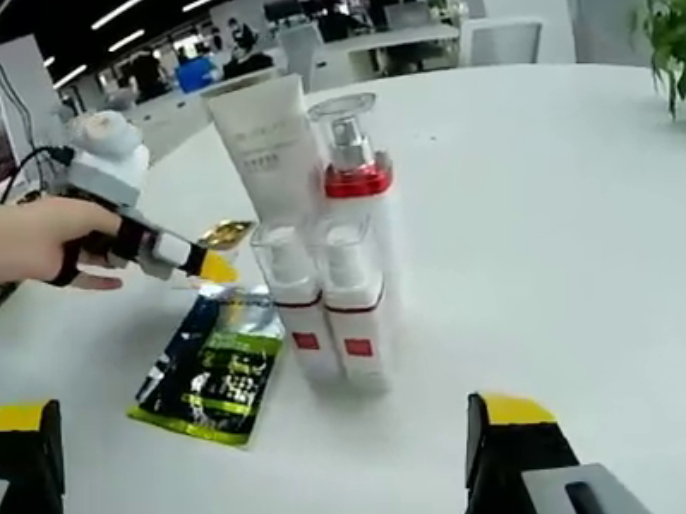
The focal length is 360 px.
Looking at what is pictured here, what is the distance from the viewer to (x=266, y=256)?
0.184 m

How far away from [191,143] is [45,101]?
3789 mm

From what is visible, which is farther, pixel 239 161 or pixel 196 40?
pixel 196 40

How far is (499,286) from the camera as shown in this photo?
281mm

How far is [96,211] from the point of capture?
23.4 centimetres

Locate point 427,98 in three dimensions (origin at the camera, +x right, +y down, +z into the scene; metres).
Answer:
(0.203, -0.345, 0.744)

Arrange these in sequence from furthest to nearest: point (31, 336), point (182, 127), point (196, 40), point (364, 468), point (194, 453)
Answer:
point (196, 40) > point (182, 127) > point (31, 336) > point (194, 453) > point (364, 468)

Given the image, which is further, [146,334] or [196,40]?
[196,40]

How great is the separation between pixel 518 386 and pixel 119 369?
0.335m

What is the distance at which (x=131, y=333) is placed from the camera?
325mm

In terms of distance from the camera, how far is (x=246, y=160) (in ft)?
0.682

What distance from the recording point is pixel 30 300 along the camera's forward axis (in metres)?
0.432

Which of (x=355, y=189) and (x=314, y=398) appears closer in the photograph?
(x=355, y=189)

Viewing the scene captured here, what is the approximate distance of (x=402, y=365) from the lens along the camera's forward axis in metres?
0.245

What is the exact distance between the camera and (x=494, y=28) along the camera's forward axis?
3.052ft

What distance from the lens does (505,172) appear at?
1.380ft

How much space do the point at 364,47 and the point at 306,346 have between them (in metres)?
2.488

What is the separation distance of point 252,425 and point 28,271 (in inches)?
7.82

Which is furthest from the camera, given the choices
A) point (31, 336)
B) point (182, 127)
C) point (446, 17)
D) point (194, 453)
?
point (446, 17)

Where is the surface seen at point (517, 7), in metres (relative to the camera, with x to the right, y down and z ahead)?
(1.386, -1.725, 1.955)

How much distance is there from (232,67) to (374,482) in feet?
9.293

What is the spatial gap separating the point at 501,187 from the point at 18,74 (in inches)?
191.75

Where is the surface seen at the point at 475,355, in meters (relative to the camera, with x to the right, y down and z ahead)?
(0.095, 0.068, 0.236)
